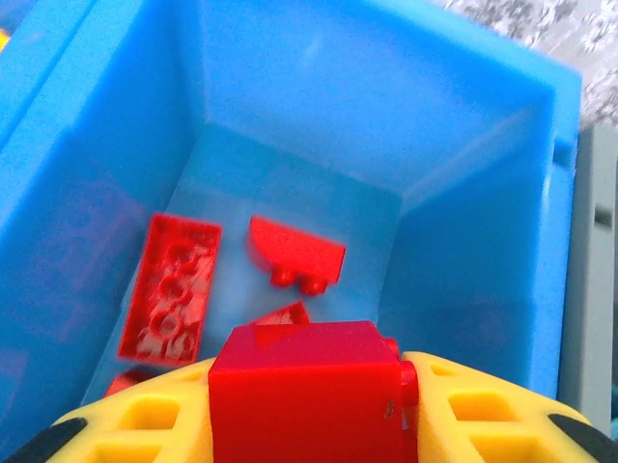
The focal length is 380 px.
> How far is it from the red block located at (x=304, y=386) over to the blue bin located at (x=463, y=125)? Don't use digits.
five inches
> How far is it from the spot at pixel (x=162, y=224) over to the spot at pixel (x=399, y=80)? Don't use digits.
five inches
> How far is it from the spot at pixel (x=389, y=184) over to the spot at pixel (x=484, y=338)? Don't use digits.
four inches
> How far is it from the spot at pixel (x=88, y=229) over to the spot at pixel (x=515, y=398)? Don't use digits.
five inches
